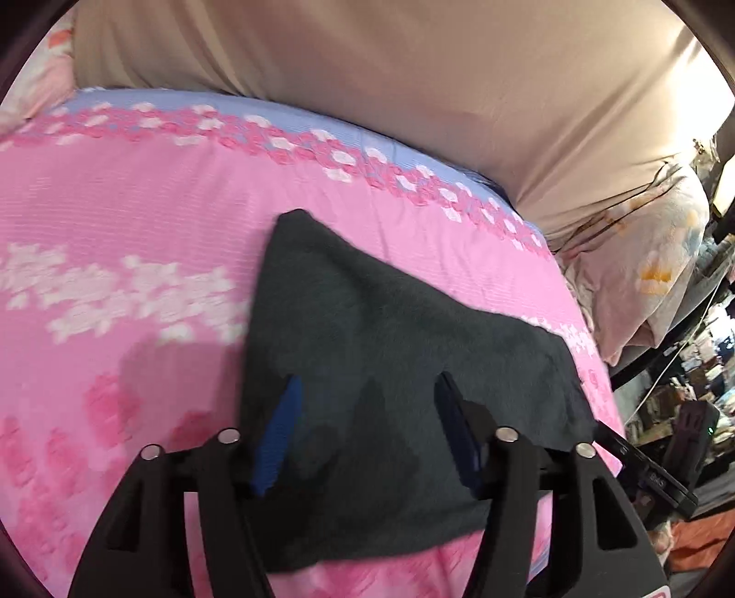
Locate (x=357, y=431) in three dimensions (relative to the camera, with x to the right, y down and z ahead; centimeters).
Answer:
(-0.6, 6.7, 14.5)

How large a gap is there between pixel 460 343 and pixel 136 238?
0.260 meters

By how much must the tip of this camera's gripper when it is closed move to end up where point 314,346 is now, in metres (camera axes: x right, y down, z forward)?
(-0.031, -0.013, 0.032)

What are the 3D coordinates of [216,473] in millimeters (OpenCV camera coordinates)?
(-39, 43, 56)

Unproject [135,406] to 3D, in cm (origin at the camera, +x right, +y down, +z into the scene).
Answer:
(-12.6, 5.3, 10.7)

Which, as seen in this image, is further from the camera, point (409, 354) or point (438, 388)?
point (409, 354)

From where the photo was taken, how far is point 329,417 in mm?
143

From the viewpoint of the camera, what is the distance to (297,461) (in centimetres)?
12.4

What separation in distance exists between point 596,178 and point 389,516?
0.769m

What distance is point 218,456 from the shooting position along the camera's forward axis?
6.2 cm

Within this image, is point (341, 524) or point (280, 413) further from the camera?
point (341, 524)

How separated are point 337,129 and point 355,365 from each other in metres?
0.405

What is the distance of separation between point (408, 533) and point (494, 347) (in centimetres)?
15.9

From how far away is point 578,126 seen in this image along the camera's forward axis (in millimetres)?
371

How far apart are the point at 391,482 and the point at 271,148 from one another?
35.4cm

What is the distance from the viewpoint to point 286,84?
1.094ft

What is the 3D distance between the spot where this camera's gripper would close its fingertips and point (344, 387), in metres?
0.031

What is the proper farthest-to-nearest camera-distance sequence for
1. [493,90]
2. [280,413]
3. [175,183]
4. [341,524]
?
[493,90]
[175,183]
[341,524]
[280,413]

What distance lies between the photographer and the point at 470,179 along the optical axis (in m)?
0.557

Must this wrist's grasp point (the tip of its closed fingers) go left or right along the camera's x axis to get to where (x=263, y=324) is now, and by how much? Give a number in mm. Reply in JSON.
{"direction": "left", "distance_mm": 62}

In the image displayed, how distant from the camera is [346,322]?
0.179m

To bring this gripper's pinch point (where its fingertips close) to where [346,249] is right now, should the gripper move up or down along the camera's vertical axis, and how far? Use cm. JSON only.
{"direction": "up", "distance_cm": 7.8}

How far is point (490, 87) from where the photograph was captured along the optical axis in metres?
0.321

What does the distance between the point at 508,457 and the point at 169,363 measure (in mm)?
166

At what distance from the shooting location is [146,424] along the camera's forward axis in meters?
0.106

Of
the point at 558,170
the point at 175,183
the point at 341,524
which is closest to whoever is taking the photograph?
the point at 341,524
